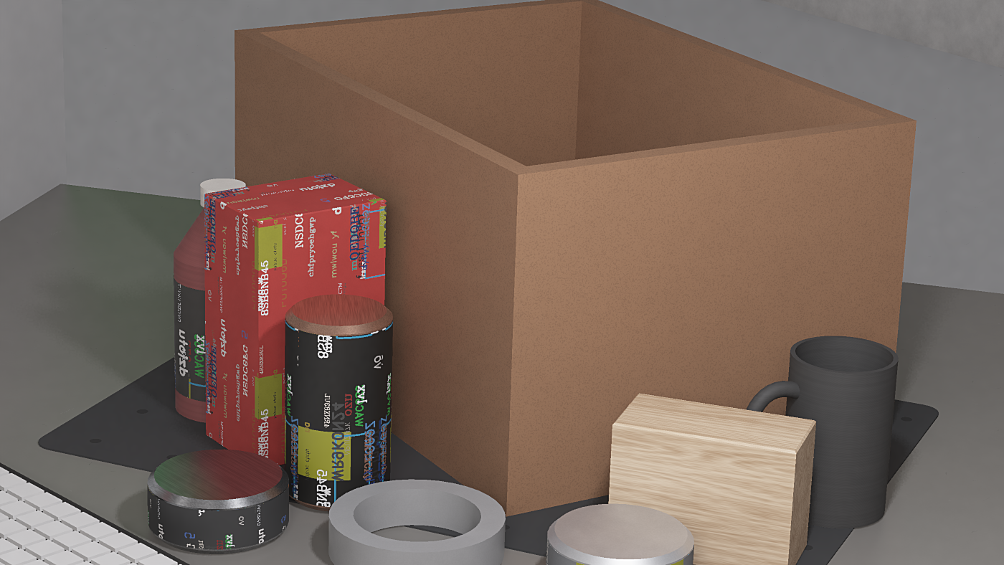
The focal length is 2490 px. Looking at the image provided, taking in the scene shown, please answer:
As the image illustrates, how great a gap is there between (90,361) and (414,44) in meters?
0.337

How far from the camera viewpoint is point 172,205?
6.982ft

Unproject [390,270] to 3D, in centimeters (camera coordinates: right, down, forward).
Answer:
(-7.3, -0.8, 162.9)

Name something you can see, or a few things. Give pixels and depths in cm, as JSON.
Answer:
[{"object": "box", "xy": [265, 278], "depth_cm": 155.4}, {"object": "block", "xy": [718, 476], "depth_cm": 145.6}]

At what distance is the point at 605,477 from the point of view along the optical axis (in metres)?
1.569

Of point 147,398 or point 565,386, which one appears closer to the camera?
point 565,386

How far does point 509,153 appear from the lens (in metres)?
1.928

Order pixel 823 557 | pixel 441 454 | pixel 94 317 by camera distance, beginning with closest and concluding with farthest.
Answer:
1. pixel 823 557
2. pixel 441 454
3. pixel 94 317

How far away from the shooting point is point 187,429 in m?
1.654

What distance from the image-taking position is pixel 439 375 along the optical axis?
1.590 metres

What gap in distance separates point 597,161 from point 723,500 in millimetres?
217

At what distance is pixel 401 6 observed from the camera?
5.905 metres

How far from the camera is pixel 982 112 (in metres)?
5.138

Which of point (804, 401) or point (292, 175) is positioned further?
point (292, 175)

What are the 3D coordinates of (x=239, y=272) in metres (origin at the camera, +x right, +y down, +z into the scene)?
(-0.165, -0.006, 1.569)

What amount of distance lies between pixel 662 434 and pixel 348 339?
0.198 meters

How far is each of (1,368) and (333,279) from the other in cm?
30.4

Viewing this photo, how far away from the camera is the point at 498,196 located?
1491 mm
